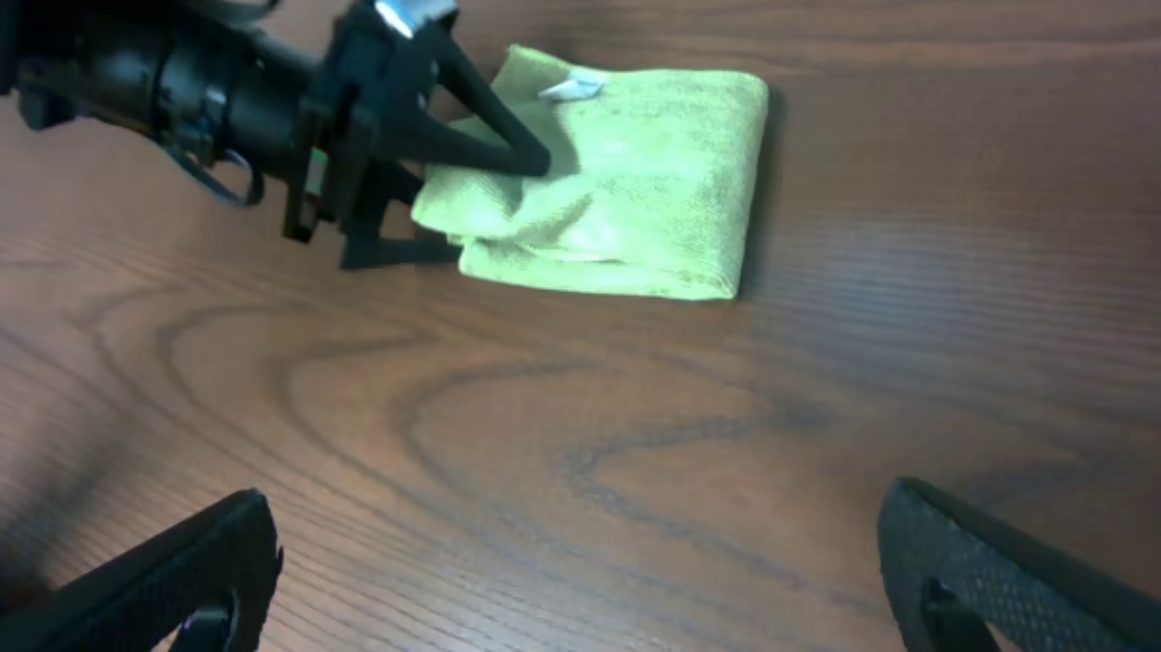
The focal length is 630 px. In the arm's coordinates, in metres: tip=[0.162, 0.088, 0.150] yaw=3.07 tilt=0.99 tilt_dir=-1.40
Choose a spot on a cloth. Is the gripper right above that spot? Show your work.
Cloth: pixel (626, 227)
Spot straight below the gripper: (715, 606)
Offset right in the picture ≈ -0.015 m
Offset up in the picture ≈ 0.144 m
Picture right, in the arm's axes = (cos(yaw), sin(yaw)) = (cos(3.07), sin(3.07)) = (-0.997, 0.072)
Picture up, in the arm's axes = (-sin(yaw), cos(yaw)) = (-0.072, -0.997)
Move = offset right × picture right + offset up × picture up = -0.015 × (-0.997, 0.072) + 0.144 × (-0.072, -0.997) = (0.005, -0.145) m
Goal = tip + move = (0.162, 0.088) + (0.005, -0.145) = (0.167, -0.057) m
Length of the move = √(0.005² + (-0.145)²) = 0.145 m
Lined up (within 0.02 m)? 0.145 ≥ 0.02, so no
